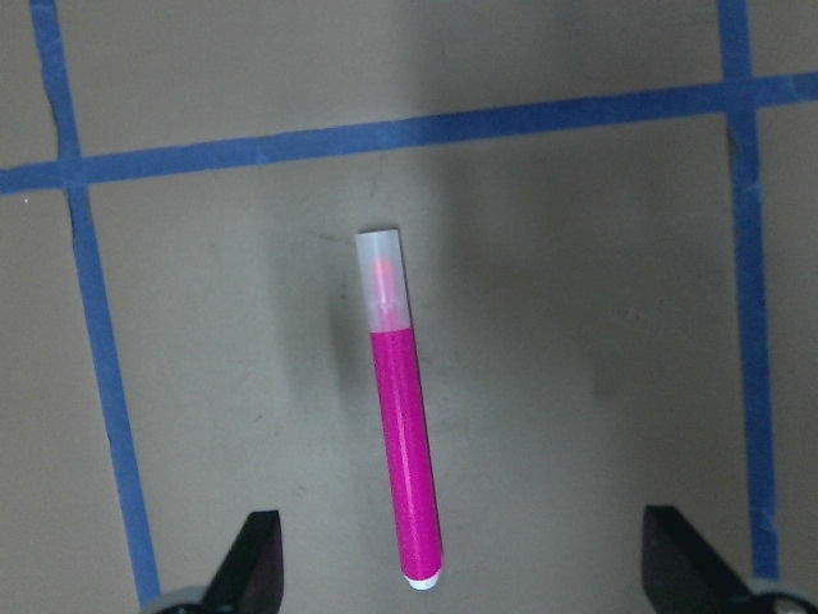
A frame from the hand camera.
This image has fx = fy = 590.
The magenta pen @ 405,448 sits 20.6 cm from the camera.
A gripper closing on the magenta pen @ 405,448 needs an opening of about 1.6 cm.
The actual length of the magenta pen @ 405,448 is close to 13.2 cm.
